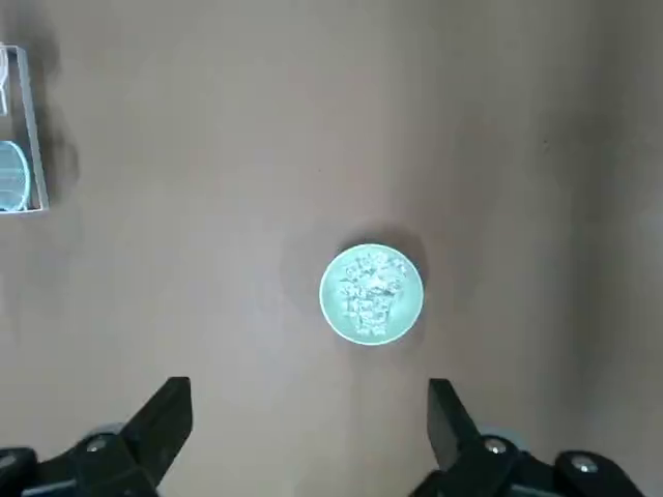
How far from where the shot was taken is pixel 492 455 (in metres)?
0.092

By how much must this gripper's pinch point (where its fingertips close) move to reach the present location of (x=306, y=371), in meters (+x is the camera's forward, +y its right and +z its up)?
(0.444, -0.032, -0.124)

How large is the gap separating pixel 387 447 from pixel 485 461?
570mm

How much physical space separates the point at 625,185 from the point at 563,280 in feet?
0.506

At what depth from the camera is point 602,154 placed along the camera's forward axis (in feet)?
1.807

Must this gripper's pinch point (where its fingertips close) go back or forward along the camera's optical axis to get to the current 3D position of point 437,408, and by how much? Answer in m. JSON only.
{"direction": "back", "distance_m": 0.033}

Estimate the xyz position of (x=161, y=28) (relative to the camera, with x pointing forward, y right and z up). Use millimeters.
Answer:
(567, -245, 322)

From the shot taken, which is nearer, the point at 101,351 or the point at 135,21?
the point at 135,21

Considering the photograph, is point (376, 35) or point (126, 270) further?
point (126, 270)

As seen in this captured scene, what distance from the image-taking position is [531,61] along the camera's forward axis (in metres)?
0.545

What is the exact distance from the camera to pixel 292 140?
57.2 centimetres

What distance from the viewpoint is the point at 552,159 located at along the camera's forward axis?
0.555 meters

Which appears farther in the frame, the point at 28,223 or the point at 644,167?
the point at 28,223

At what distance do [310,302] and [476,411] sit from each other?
0.960 feet

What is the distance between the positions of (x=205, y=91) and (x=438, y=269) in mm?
420

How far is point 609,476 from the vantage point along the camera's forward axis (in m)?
0.085

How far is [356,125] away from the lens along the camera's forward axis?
565mm

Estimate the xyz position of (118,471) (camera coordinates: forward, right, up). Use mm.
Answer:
(82, -44, -45)

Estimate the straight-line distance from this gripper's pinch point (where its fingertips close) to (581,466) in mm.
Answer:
93

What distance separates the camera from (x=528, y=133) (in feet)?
1.816

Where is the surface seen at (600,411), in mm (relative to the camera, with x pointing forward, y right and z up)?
(577, 387, -228)

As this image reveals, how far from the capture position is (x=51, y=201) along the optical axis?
599mm

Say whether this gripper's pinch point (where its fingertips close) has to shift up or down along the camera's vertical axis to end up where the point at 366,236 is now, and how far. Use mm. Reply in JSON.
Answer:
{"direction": "up", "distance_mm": 76}

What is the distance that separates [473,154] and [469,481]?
54.3cm

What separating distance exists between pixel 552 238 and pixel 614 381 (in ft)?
0.744
